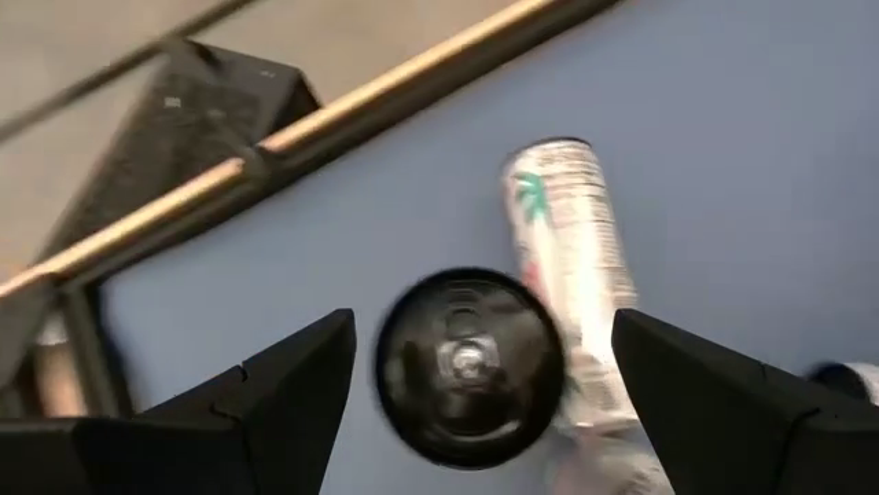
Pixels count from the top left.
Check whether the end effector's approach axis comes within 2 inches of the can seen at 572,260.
no

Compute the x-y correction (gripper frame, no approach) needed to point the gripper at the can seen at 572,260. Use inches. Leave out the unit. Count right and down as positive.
2.2, 1.2

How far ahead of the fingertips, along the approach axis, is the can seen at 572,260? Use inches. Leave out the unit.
4.7

